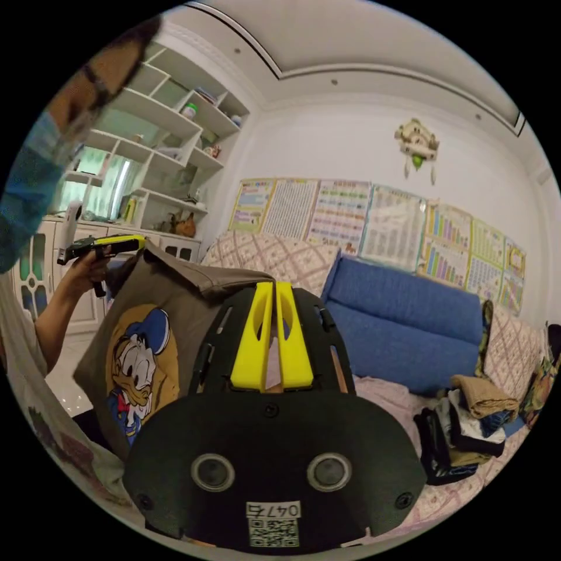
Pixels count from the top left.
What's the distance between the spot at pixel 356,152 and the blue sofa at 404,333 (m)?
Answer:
1.386 metres
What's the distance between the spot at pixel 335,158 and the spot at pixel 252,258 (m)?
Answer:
1.112 metres
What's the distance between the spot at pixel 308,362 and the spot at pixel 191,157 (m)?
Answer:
2.021 metres
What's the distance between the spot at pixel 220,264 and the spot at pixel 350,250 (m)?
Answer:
0.939 metres
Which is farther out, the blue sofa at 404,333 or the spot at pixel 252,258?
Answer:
the spot at pixel 252,258
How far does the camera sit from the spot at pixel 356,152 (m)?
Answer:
1.028 metres
